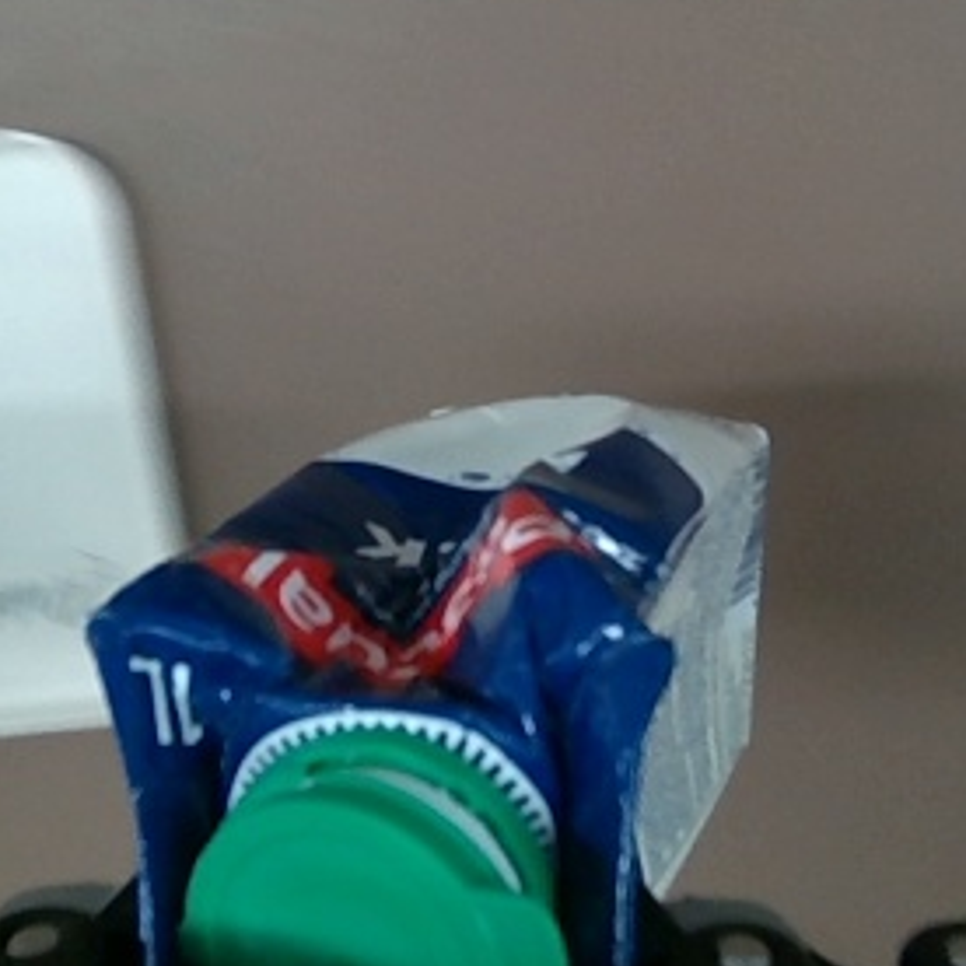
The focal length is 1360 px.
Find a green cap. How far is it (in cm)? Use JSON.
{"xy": [369, 936], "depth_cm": 10.9}
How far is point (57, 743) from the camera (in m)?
0.521
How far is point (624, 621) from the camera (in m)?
0.129
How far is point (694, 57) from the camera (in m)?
0.461
